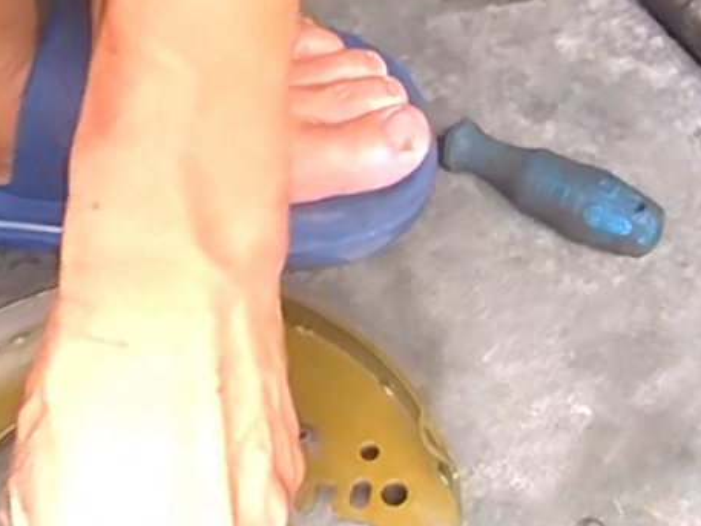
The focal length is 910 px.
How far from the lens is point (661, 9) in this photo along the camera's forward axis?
422 millimetres

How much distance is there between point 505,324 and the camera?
13.87 inches

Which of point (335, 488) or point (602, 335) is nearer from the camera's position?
point (335, 488)

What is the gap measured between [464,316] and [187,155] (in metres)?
0.157

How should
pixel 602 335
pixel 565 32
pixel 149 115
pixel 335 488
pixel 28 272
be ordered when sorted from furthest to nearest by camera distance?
pixel 565 32 > pixel 28 272 > pixel 602 335 > pixel 335 488 > pixel 149 115

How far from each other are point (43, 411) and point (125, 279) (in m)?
0.042

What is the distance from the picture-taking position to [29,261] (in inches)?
15.56

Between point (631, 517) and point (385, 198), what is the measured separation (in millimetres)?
153

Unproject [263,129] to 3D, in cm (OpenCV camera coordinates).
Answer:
(-2.3, -3.5, 24.7)

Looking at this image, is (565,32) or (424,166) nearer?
(424,166)

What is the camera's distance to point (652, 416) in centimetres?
32.0

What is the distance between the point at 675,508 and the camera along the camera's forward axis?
299 mm

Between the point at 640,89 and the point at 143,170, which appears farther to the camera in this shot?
the point at 640,89

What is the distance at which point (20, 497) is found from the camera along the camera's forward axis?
250 millimetres

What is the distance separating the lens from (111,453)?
0.239 metres

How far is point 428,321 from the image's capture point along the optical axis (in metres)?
0.358

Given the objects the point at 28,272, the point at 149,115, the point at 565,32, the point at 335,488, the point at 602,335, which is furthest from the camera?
the point at 565,32

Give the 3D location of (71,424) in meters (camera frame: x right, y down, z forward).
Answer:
(-0.072, 0.042, 0.240)

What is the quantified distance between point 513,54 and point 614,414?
7.48 inches

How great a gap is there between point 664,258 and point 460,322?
86 mm

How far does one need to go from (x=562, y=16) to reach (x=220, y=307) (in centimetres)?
27.8

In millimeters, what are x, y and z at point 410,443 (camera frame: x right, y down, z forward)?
(20, 61, 305)

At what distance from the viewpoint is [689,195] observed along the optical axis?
1.219 feet
